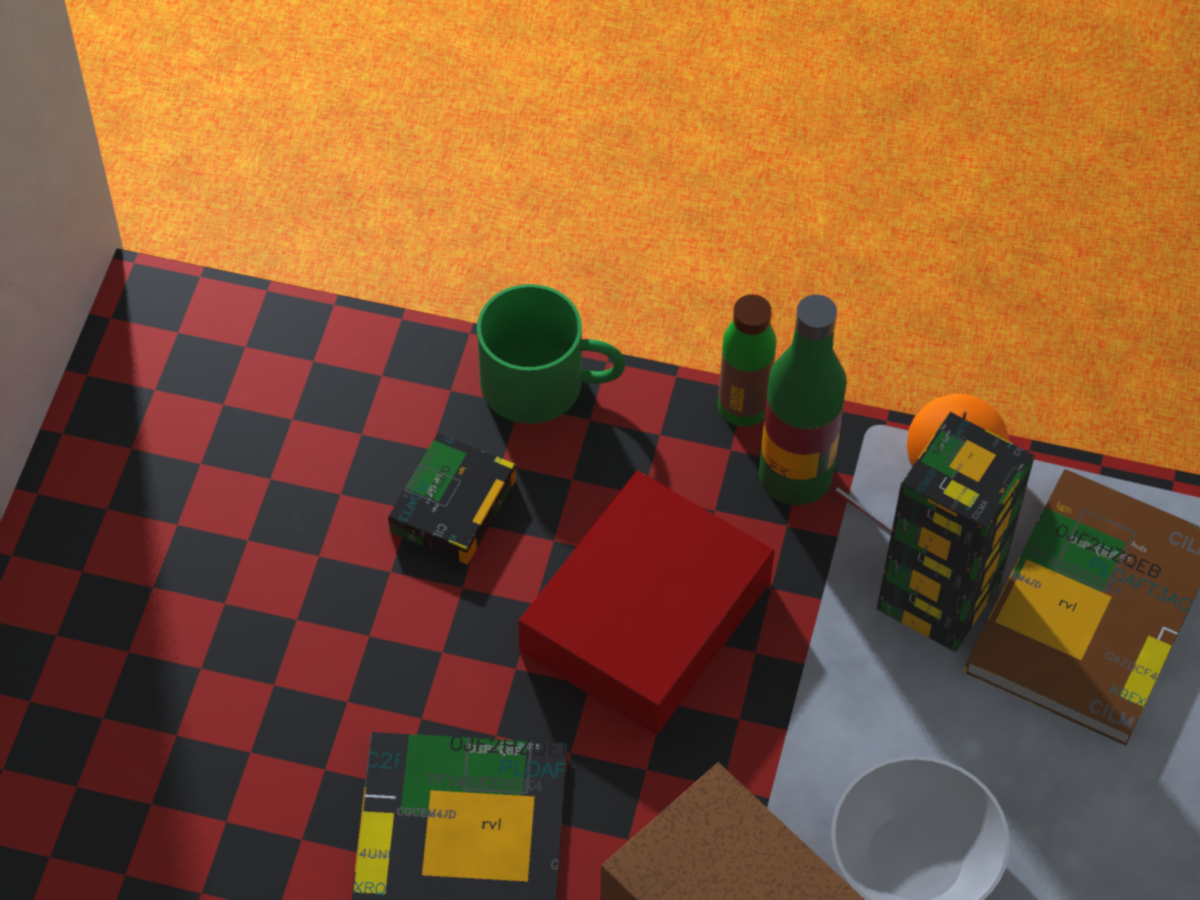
1. Estimate the real-world distance between the mug at (536, 354) and the bottle at (804, 409). I need it in m. Return JSON.
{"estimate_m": 0.29}
2. Depth to the box at (452, 498), please. I need it in m. Return JSON.
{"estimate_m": 2.18}
3. Taking depth into account, what's the distance between the surface at (720, 569) and the bowl at (920, 832) in m? Return JSON.
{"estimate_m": 0.25}
4. Under 4 m from the camera, the surface at (720, 569)? Return JSON.
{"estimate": true}
5. Let me know the depth of the mug at (536, 354). I need it in m. Return JSON.
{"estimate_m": 2.28}
